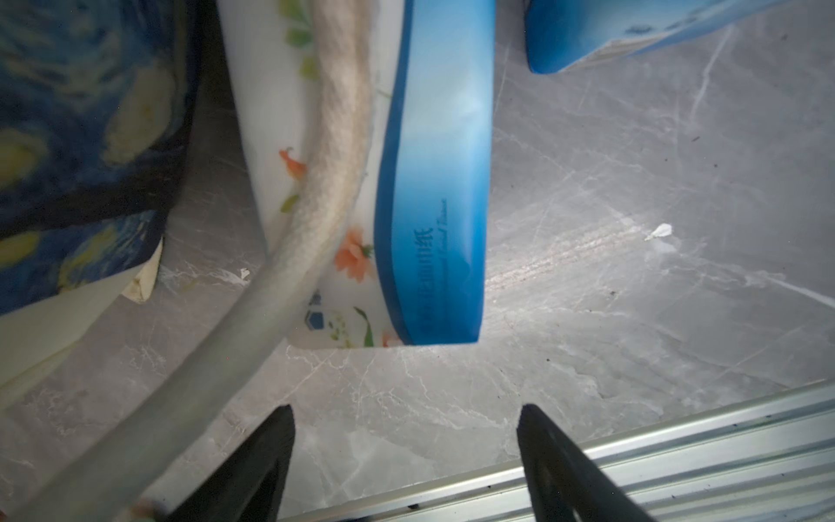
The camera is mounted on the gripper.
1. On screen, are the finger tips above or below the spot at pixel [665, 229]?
below
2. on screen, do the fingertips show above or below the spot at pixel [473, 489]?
above
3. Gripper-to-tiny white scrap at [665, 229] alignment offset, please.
right: 13.8 centimetres, up: 2.9 centimetres
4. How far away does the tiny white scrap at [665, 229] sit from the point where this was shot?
15.7 centimetres
